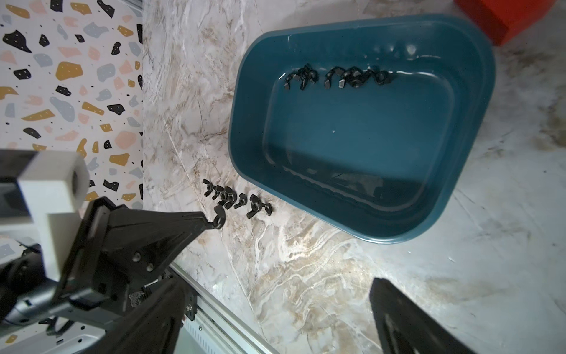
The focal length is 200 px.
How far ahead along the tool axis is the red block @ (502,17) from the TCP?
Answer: Approximately 0.112 m
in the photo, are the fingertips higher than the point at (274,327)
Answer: Yes
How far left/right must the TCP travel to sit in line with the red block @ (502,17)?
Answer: 0.158 m right
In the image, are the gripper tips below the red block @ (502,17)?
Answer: Yes
